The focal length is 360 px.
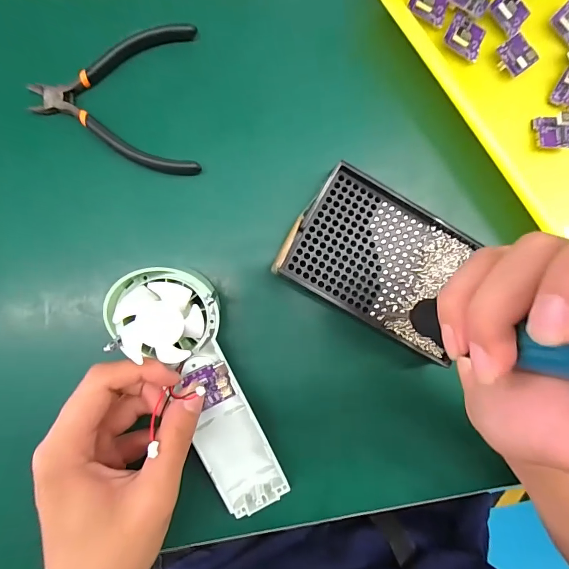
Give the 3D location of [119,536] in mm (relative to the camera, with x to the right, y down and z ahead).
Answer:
(-80, 122, 176)

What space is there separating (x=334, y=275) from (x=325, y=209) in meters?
0.05

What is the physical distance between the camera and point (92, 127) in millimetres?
248

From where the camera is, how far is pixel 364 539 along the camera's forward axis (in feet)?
1.08

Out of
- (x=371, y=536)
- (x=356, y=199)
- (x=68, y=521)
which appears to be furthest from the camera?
(x=371, y=536)

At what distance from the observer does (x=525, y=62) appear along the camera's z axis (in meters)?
0.27

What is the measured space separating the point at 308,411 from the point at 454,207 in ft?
0.65

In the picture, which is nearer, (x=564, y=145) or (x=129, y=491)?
(x=129, y=491)

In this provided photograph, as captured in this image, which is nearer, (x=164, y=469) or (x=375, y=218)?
(x=164, y=469)

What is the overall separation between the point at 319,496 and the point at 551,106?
347 mm

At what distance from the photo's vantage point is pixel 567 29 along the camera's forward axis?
274mm

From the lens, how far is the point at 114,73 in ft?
0.85

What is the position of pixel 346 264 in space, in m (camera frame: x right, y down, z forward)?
(0.044, -0.014, 0.254)

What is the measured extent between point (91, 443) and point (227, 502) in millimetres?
103

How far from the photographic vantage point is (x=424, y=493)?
0.882 feet

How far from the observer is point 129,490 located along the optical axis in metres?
0.19

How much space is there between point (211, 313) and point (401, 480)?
7.58 inches

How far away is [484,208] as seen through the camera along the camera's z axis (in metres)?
0.28

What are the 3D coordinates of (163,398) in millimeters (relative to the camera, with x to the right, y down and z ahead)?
(-74, 70, 224)

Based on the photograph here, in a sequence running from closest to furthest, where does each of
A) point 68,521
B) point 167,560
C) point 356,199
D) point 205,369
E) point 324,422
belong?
point 68,521
point 205,369
point 356,199
point 324,422
point 167,560

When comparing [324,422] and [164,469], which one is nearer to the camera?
[164,469]

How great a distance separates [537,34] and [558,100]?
0.05 m

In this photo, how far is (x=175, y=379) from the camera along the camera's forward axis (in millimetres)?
224
